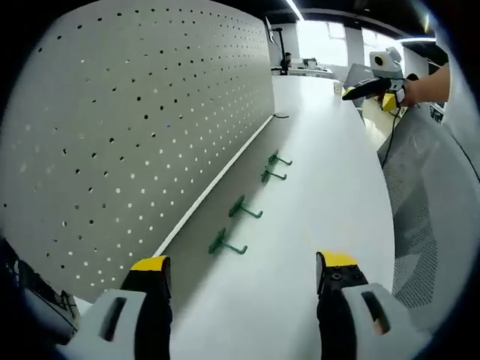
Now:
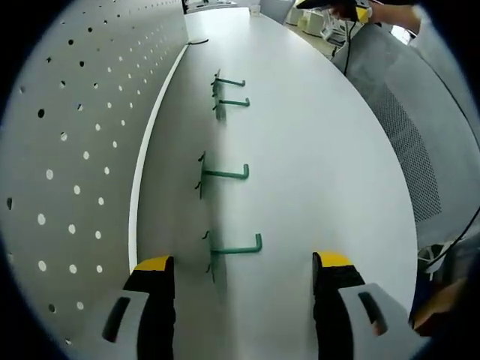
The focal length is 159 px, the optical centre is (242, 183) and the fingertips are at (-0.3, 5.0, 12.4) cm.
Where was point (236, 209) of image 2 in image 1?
[244, 232]
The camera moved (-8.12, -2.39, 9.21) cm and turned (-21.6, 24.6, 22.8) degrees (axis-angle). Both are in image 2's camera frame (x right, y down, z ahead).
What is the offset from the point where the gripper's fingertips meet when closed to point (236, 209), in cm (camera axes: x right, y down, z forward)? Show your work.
Match in image 1: (244, 232)
Lens distortion: small
Corrected for the turn = (244, 232) rotated by (21.6, -24.6, -22.8) degrees = (182, 182)
Disparity in x = 182 − 236 = -54 px
Pixels from centre = 182 − 242 = -60 px
Depth = (focal length × move right − pixels from centre × move ahead) ÷ disparity = (159 × (-8.12) − (-60) × 9.21) ÷ (-54) = (-1291.08 − (-552.6)) ÷ (-54) = -738.48 ÷ (-54) = 13.7 cm
Right of the camera = (x − centre x) × depth ÷ focal length = (236 − 242) × 13.7 ÷ 159 = -0.5 cm
Down from the camera = (y − centre y) × depth ÷ focal length = (209 − 183) × 13.7 ÷ 159 = 2.2 cm
From the fingertips = (right, down, depth) − fingertips = (-0.5, 2.2, 13.7) − (-0.3, 5.0, 12.4) = (-0.2, -2.8, 1.3) cm
Would the fingertips close on that exact spot? no
